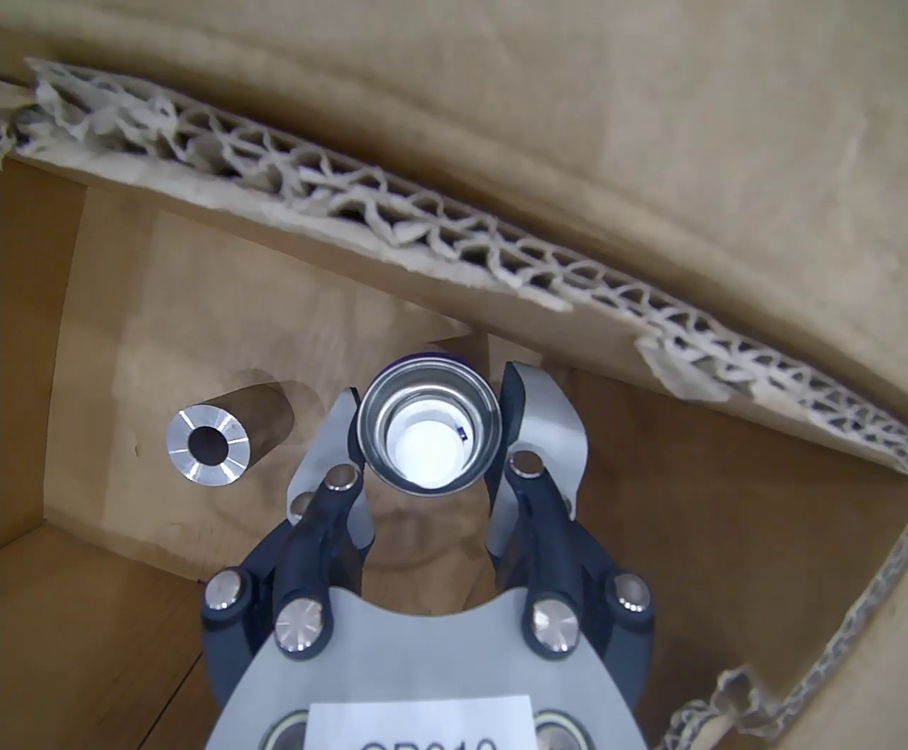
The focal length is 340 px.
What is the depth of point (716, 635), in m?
0.071
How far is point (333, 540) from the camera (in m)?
0.073
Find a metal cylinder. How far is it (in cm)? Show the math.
Pixel: (216, 438)
Opposite edges: (218, 396), (244, 473)
Apparent size = sqrt((244 - 218)^2 + (473 - 396)^2) = 81 px
Actual size: about 3.6 cm
Distance from the camera = focal length * actual size / apparent size = 340 * 3.6 / 81 = 15.1 cm
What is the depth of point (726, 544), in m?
0.078
